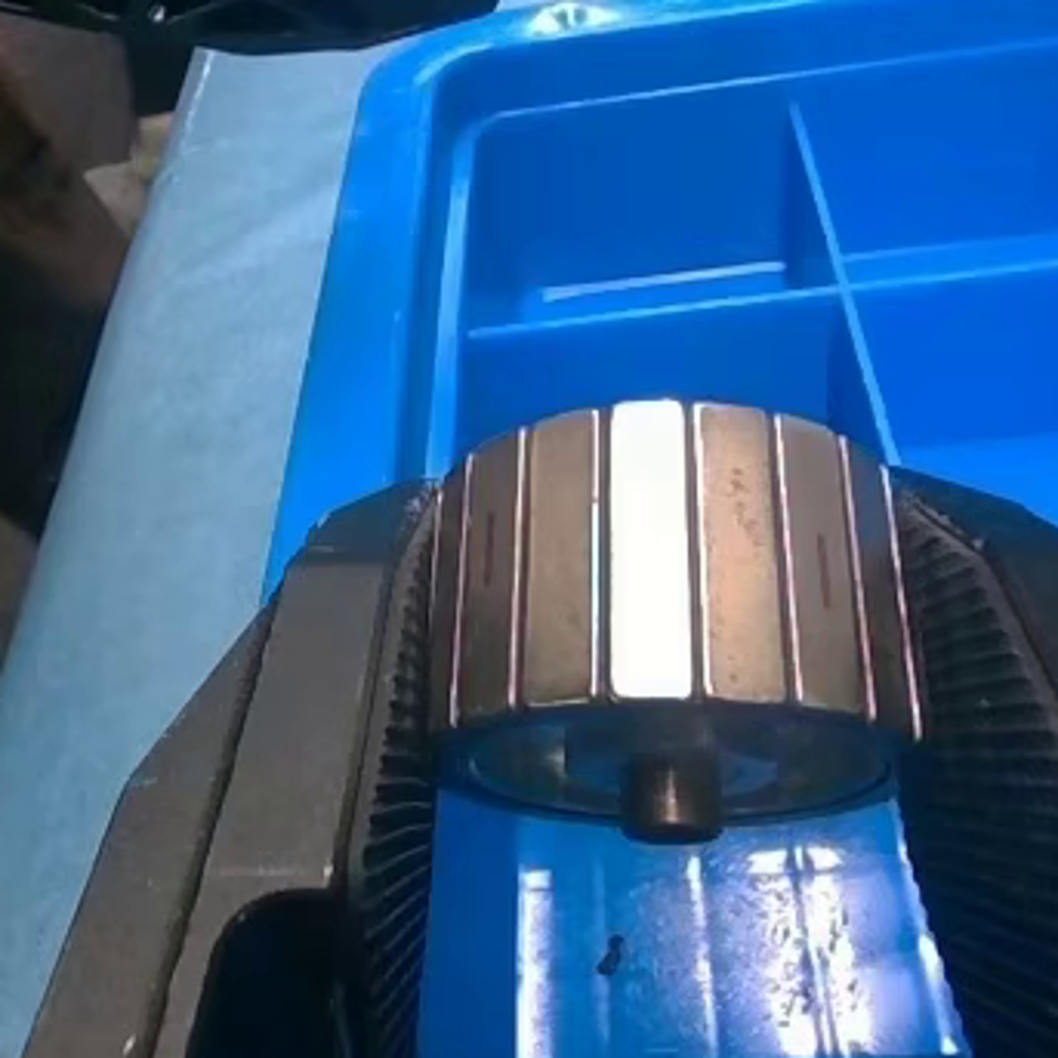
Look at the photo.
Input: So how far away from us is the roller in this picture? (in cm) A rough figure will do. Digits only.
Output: 8
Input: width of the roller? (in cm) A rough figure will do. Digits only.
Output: 3
